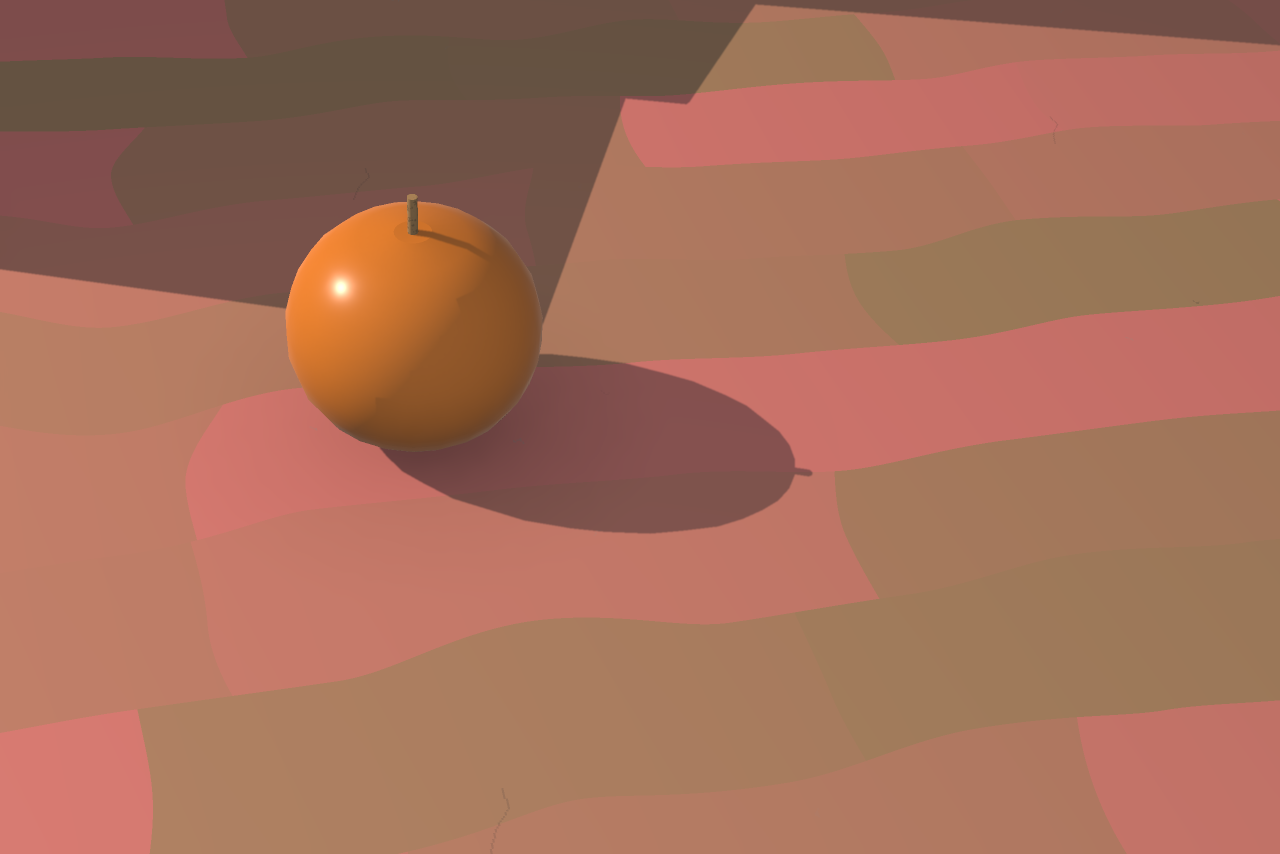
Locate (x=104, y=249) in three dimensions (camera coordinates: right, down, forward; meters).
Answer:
(-0.155, -0.051, 0.474)

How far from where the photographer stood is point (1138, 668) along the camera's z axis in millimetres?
387

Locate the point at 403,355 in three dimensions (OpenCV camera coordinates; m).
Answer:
(-0.055, -0.017, 0.383)

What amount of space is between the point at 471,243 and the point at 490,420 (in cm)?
4.4

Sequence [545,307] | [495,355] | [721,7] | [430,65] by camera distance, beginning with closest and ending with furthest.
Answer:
1. [495,355]
2. [545,307]
3. [430,65]
4. [721,7]

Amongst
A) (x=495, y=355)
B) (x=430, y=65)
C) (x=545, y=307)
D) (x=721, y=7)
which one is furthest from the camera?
(x=721, y=7)

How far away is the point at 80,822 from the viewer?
33.6cm

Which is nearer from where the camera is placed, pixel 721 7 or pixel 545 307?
pixel 545 307

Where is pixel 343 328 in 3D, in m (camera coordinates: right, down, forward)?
(-0.069, -0.023, 0.385)

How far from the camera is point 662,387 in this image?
448mm

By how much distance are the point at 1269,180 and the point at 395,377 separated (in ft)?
1.051

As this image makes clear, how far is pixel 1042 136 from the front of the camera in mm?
557

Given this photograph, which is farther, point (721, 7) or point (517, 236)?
point (721, 7)

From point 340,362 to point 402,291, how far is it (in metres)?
0.023

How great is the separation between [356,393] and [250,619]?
58 millimetres

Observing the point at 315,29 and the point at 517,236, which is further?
the point at 315,29

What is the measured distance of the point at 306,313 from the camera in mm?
392

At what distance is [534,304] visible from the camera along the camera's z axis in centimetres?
40.6

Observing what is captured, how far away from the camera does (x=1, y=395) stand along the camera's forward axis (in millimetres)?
427

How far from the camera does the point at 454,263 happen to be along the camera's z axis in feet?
1.276

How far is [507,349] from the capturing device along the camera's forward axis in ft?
1.295

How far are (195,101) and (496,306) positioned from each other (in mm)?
197

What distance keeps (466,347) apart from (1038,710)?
0.513 ft
